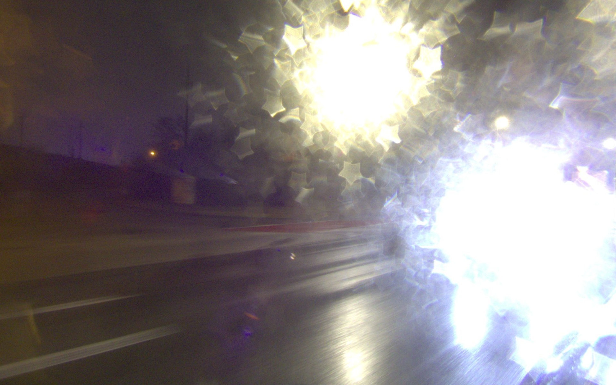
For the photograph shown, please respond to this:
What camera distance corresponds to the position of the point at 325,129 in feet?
104

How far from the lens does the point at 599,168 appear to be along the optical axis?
235ft

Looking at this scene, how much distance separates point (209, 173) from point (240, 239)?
16623 mm

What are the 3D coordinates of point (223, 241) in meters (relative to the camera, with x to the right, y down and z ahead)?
(-2.34, 1.47, 9.26)

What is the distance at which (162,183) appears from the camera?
1121 inches

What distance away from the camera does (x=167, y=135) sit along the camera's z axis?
136 feet

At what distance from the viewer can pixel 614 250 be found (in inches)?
315

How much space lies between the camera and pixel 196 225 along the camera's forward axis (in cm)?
1336

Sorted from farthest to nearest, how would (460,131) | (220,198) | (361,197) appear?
1. (361,197)
2. (220,198)
3. (460,131)

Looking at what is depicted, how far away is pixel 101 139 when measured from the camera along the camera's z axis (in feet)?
80.5

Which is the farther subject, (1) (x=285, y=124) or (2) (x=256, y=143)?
(1) (x=285, y=124)

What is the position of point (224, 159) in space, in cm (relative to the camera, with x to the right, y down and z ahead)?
(-609, -219, 2440)

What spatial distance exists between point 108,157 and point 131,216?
1124cm

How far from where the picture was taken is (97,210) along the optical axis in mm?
19085

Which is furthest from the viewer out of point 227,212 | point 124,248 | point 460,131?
point 460,131

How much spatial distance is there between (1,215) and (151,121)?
89.9ft

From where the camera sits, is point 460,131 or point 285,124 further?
point 285,124

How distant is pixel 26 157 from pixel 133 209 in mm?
37573

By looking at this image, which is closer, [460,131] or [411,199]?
[460,131]

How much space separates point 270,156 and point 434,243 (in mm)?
16096

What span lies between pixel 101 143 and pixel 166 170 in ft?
20.4

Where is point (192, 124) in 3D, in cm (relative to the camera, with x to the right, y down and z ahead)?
(-1467, -819, 4204)

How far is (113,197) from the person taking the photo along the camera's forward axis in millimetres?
30011
